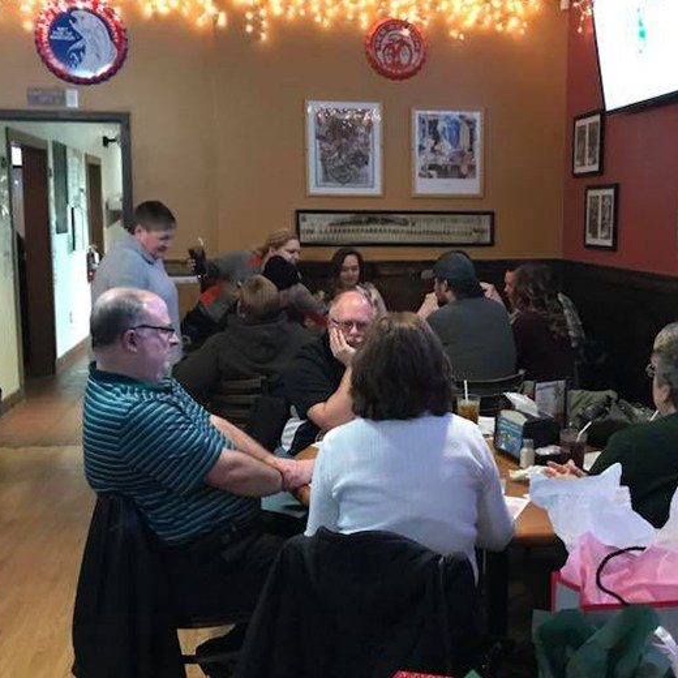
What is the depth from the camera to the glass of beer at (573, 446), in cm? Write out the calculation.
Edge pixels: (579, 429), (575, 466)
True size across the view: about 10.9 cm
Size in the image = sqrt((579 - 575)^2 + (466 - 429)^2) = 37 px
Focal length: about 980 px
Depth = focal length * true size / size in the image = 980 * 10.9 / 37 = 288.7 cm
